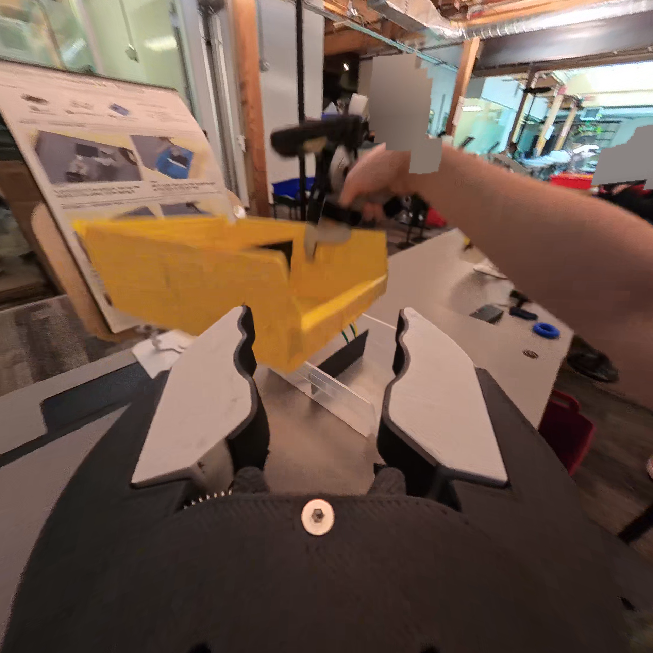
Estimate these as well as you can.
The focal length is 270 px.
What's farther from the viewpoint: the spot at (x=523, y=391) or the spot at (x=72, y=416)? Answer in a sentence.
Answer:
Of the spot at (x=523, y=391) and the spot at (x=72, y=416), the one with the larger depth is the spot at (x=523, y=391).
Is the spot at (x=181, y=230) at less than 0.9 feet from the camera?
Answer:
No.
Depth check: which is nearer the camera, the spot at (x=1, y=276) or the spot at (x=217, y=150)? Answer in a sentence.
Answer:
Looking at the spot at (x=1, y=276) and the spot at (x=217, y=150), what sits nearer the lens is the spot at (x=1, y=276).
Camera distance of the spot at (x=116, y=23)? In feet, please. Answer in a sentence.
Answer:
Relative to the camera, the spot at (x=116, y=23) sits at a depth of 11.5 feet.
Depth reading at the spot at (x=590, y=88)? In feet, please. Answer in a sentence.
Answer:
The depth at the spot at (x=590, y=88) is 15.6 feet.
